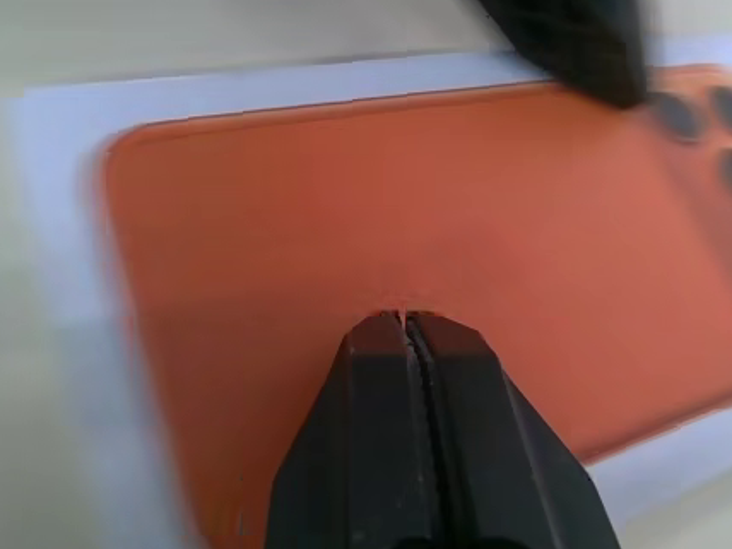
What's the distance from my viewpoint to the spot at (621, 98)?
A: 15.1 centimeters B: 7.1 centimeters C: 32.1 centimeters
A: 15.1 centimeters
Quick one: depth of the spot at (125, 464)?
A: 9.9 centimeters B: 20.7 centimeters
A: 9.9 centimeters
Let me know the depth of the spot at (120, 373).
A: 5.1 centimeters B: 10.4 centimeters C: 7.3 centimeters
B: 10.4 centimeters
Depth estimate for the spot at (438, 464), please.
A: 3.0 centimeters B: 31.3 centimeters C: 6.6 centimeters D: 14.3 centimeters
C: 6.6 centimeters
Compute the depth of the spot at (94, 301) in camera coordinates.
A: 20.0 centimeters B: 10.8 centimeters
B: 10.8 centimeters
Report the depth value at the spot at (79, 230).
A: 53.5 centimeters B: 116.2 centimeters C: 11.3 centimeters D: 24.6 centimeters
C: 11.3 centimeters
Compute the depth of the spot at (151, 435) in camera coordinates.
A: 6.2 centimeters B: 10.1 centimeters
B: 10.1 centimeters
